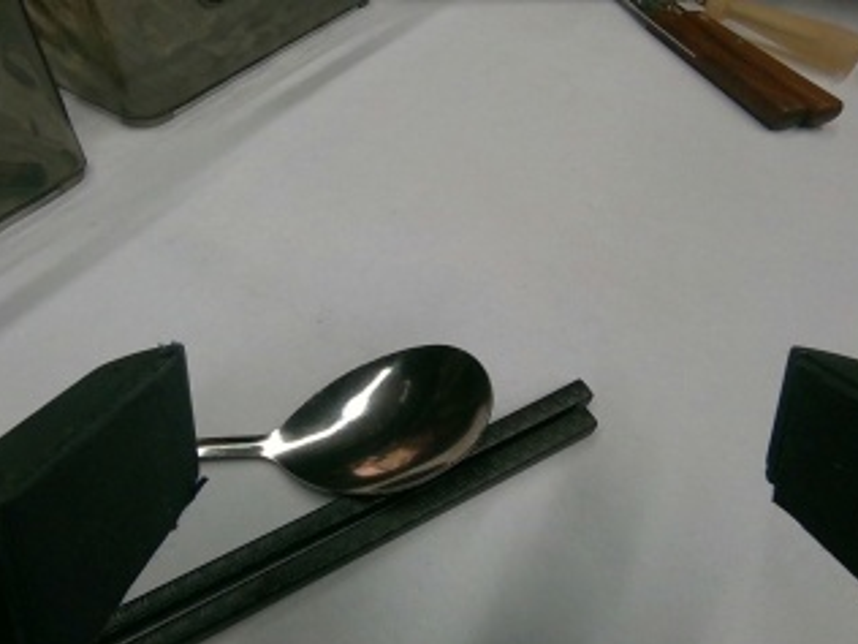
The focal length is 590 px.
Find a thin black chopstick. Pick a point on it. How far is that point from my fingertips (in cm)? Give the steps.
Where the fingertips would meet: pixel (479, 365), depth ≈ 11.4 cm
Thin black chopstick: pixel (191, 607), depth ≈ 11.6 cm
Ahead = object depth - fingertip depth = 11.6 - 11.4 = 0.2 cm
Right of the fingertips ≈ -5.7 cm
Down from the fingertips ≈ 4.8 cm
Straight-line distance = sqrt(ahead^2 + right^2 + down^2) = sqrt(0.2^2 + (-5.7)^2 + 4.8^2) = 7.5 cm
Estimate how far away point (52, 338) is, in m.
0.154
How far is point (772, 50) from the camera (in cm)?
29.2
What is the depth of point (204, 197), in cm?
19.3
